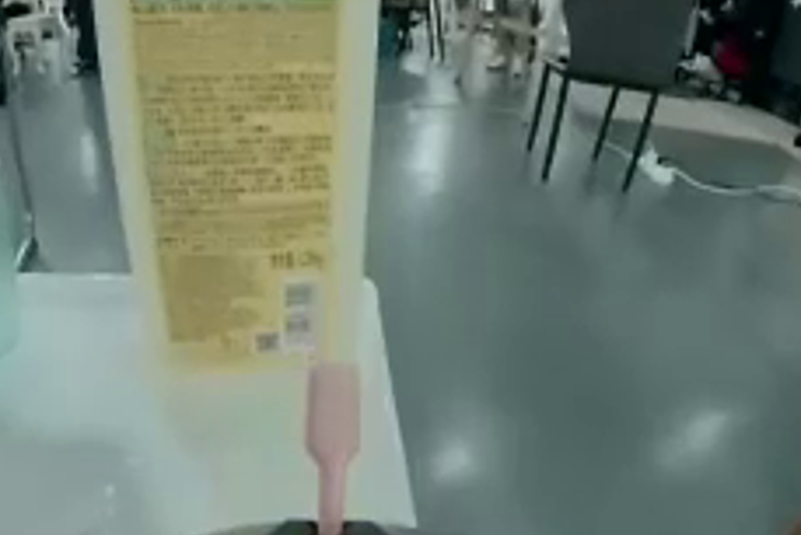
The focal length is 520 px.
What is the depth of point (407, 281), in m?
1.35
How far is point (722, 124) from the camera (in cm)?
304.8
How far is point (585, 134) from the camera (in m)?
2.53
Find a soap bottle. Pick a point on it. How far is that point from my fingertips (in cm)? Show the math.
Where the fingertips would meet: pixel (298, 509), depth ≈ 10.7 cm
Soap bottle: pixel (232, 57), depth ≈ 16.0 cm
Ahead = object depth − fingertip depth = 16.0 − 10.7 = 5.3 cm
Right of the fingertips ≈ -2.4 cm
Down from the fingertips ≈ -11.9 cm
Total distance = √(ahead² + right² + down²) = √(5.3² + (-2.4)² + (-11.9)²) = 13.2 cm
